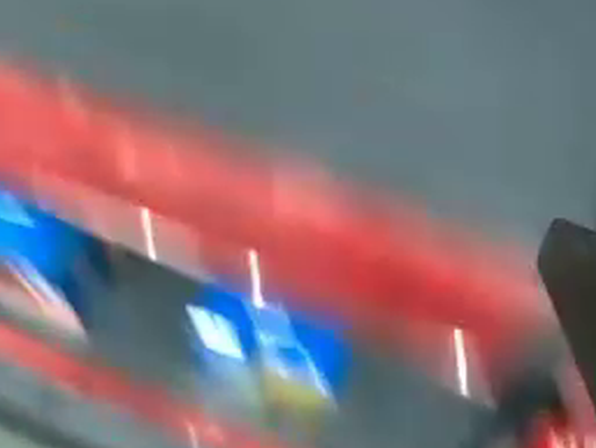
**How far does the surface at (358, 40) lie from the point of view of this shot? Give it in cm. Leave out the unit.**
25.3

**How far does the surface at (119, 177) lie from the point of view of this shot? Give it in cm. Leave out the unit.**
24.0

**How far does the surface at (416, 33) lie from the point of view of this shot? Give it in cm. Leave out the unit.**
25.8

**How far does the surface at (483, 5) lie from the point of view of this shot? Give it in cm. Leave out the unit.**
26.7

**How far does the surface at (478, 230) lie from the point of view of this shot? Give it in cm. Leave out the unit.**
23.3

**How far does the surface at (114, 277) lie from the point of view of this shot? Give it in cm. Leave out the unit.**
61.5

**In this image, is the surface at (100, 360) over 80 centimeters away from the camera? (Y/N)**
N

